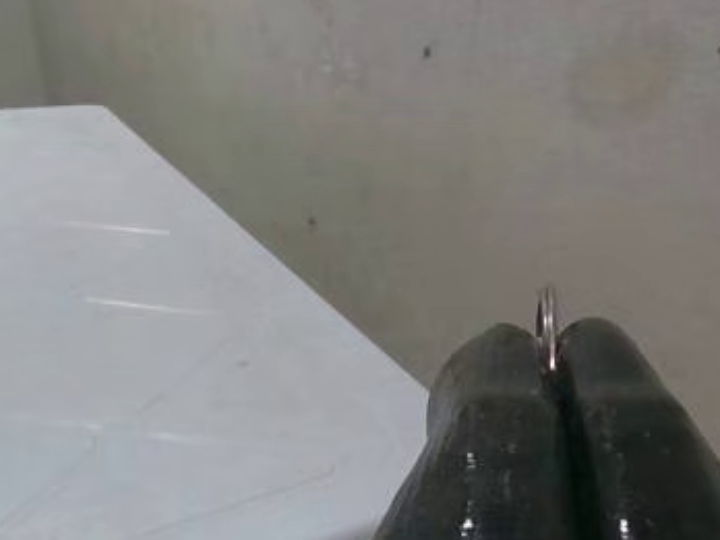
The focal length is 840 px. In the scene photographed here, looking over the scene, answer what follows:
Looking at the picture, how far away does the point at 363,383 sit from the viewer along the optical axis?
1.321ft

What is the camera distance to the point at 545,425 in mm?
71

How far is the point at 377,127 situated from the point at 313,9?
136 millimetres

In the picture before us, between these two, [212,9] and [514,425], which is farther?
[212,9]

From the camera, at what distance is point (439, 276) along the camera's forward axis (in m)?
0.61

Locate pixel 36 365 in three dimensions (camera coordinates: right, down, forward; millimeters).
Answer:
(-154, 46, 425)

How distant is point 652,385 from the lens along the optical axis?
3.05 inches

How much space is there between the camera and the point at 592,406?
0.237ft

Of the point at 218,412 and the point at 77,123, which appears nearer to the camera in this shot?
the point at 218,412

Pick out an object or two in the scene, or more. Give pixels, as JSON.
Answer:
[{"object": "thin metal ring", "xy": [545, 321]}]

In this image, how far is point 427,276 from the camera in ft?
2.04

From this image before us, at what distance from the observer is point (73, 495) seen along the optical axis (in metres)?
0.33

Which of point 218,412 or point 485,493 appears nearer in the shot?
point 485,493

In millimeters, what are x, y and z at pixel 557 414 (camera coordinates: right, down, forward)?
(18, 13, 75)

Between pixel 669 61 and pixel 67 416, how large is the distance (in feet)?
1.03

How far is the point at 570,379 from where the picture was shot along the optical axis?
0.08 metres

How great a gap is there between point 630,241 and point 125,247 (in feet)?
1.07

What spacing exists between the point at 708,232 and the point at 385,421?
170 millimetres
